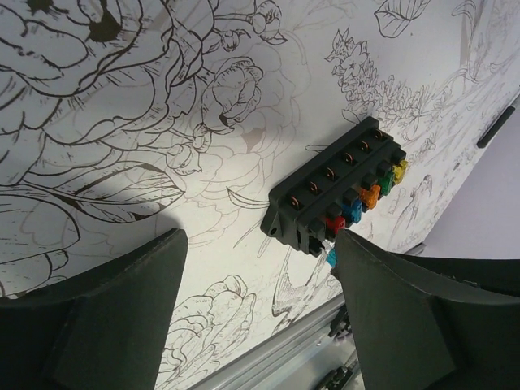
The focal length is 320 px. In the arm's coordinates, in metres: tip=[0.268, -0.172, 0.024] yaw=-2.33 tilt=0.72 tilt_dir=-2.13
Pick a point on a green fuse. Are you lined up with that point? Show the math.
Green fuse: at (385, 182)
Where the gripper would land, going straight down: (219, 208)
Offset right in the picture ≈ 0.105 m
Offset up in the picture ≈ -0.019 m, after correcting for the viewing angle (in raw pixels, the point is above the landing spot)
Picture right, in the arm's axes = (cos(yaw), sin(yaw)) = (cos(-2.33), sin(-2.33)) = (-0.688, -0.725)
Picture up, in the arm's axes = (-sin(yaw), cos(yaw)) = (0.725, -0.688)
Move = offset right * picture right + offset up * picture up = 0.105 * (-0.688, -0.725) + (-0.019) * (0.725, -0.688) = (-0.086, -0.063) m
Goal = tip + move = (0.268, -0.172) + (-0.086, -0.063) = (0.182, -0.235) m
Distance to move = sqrt((-0.086)^2 + (-0.063)^2) = 0.107 m
Lined up (within 0.02 m)? 0.107 >= 0.02, so no
